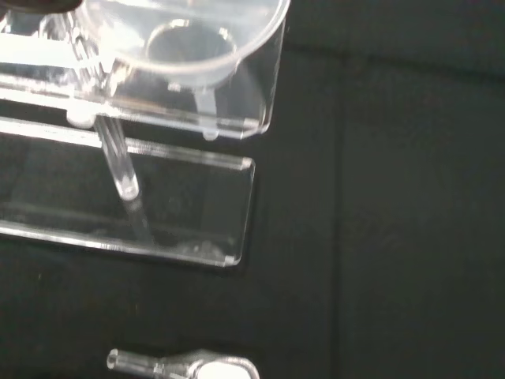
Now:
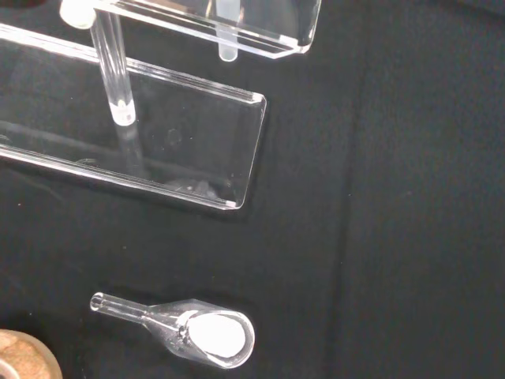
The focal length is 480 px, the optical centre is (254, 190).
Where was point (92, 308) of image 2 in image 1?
[108, 366]
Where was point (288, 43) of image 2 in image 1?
[251, 124]
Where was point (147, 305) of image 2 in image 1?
[158, 358]
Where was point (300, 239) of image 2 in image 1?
[295, 287]
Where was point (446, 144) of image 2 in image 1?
[422, 188]
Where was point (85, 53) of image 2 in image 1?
[91, 140]
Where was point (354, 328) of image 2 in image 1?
[353, 367]
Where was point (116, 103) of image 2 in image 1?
[120, 181]
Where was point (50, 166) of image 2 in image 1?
[64, 241]
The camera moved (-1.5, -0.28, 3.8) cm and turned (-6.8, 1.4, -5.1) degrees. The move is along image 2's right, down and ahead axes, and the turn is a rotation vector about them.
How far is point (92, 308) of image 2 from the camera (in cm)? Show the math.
Same point in image 1: (108, 366)
Lens distortion: small
Without the rotation = (108, 366) rotated by (6.8, -1.4, 5.1) degrees = (88, 291)
Disparity in y = 291 - 308 = -17 px
Pixels from centre = 291 - 190 = 101 px
Depth = (focal length * move down - pixels from centre * move ahead) / disparity = (480 * (-0.28) - 101 * 3.8) / (-17) = (-134.4 - 383.8) / (-17) = -518.2 / (-17) = 30.5 cm
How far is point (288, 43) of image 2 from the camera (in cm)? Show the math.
Same point in image 1: (251, 124)
Lens distortion: small
Without the rotation = (251, 124) rotated by (6.8, -1.4, 5.1) degrees = (248, 64)
Disparity in x = 248 - 288 = -40 px
Pixels from centre = 248 - 254 = -6 px
Depth = (focal length * move right - pixels from centre * move ahead) / disparity = (480 * (-1.5) - (-6) * 3.8) / (-40) = (-720 - (-22.8)) / (-40) = -697.2 / (-40) = 17.4 cm
